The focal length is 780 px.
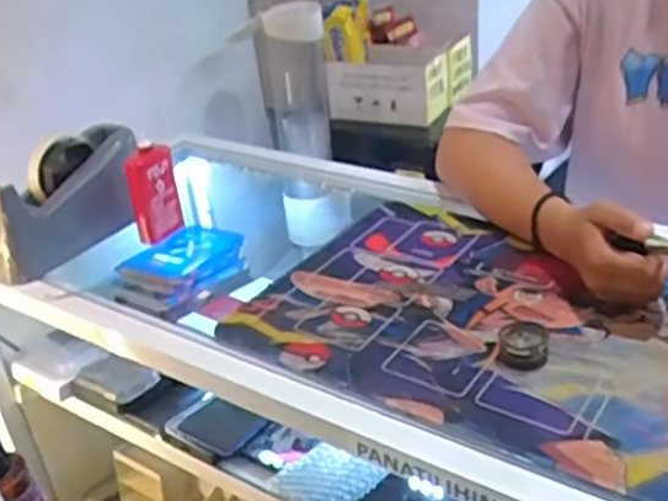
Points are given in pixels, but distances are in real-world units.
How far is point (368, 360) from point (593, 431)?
18.4cm

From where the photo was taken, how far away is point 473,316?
66.7 cm

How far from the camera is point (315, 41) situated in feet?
3.37

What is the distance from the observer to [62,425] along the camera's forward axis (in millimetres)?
1108

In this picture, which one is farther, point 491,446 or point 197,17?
point 197,17

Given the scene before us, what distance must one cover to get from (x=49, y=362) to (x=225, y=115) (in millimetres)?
444

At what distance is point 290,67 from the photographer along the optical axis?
1044 millimetres

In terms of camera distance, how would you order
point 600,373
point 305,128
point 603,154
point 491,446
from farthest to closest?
point 305,128
point 603,154
point 600,373
point 491,446

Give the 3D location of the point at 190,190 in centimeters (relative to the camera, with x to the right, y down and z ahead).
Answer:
(-20.7, -8.7, 112.2)

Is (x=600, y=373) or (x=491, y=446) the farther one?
(x=600, y=373)

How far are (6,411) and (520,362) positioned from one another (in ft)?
2.19

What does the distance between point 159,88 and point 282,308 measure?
493 millimetres

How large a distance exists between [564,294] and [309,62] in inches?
20.19

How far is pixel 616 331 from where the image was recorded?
0.64m

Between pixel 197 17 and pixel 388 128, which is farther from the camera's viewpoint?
pixel 388 128

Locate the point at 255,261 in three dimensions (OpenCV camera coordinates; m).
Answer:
(-0.124, 0.017, 1.226)

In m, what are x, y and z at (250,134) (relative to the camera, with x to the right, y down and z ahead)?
(-0.127, -0.176, 1.186)

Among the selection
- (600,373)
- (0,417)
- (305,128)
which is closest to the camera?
(600,373)

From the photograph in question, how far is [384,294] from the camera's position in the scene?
28.06 inches

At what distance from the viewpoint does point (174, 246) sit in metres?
1.11

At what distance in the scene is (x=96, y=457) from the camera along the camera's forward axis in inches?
43.78

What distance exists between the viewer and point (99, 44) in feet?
3.31

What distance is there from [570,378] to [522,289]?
125 mm
